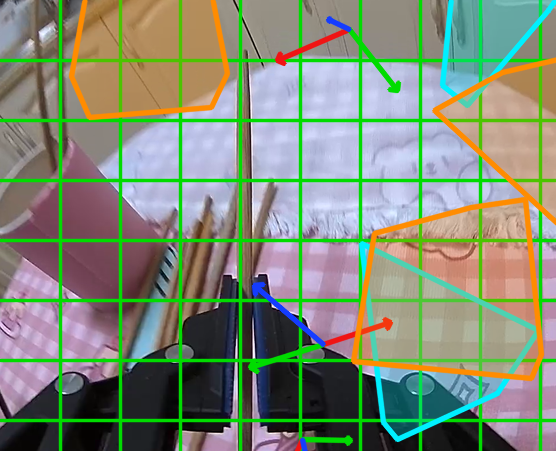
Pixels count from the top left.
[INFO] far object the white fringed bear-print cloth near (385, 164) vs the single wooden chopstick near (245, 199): The white fringed bear-print cloth
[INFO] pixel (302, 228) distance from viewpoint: 228 mm
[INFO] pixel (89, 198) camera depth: 189 mm
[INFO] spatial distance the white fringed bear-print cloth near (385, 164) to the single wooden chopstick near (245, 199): 133 mm
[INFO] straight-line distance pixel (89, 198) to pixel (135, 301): 88 mm
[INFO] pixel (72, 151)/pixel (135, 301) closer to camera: Pixel (72, 151)
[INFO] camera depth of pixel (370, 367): 169 mm
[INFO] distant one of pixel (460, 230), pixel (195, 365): Pixel (460, 230)
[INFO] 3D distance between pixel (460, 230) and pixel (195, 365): 168 mm
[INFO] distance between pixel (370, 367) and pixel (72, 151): 203 mm
